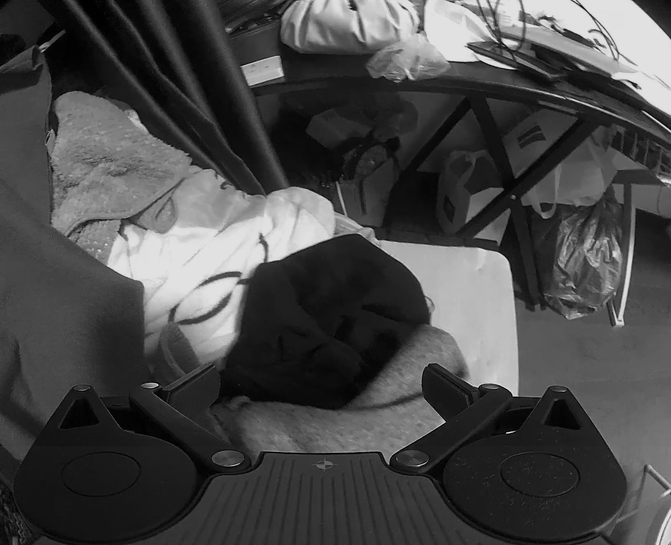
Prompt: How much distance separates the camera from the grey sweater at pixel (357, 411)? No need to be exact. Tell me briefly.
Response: Roughly 7 inches.

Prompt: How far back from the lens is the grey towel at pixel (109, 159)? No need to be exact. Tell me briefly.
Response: Around 9 inches.

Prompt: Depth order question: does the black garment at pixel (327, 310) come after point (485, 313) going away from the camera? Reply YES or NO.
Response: NO

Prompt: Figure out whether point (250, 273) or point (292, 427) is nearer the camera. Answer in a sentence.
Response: Point (292, 427) is in front.

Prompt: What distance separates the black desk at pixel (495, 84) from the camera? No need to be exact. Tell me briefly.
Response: Around 11 inches.

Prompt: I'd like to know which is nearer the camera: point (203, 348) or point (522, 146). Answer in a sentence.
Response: Point (203, 348) is nearer.

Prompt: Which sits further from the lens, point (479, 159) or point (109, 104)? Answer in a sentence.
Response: Point (479, 159) is deeper.

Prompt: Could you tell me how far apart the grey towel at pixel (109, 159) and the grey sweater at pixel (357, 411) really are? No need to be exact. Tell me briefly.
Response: approx 12 inches

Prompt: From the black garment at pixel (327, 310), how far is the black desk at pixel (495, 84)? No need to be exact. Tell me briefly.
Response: Around 14 inches.

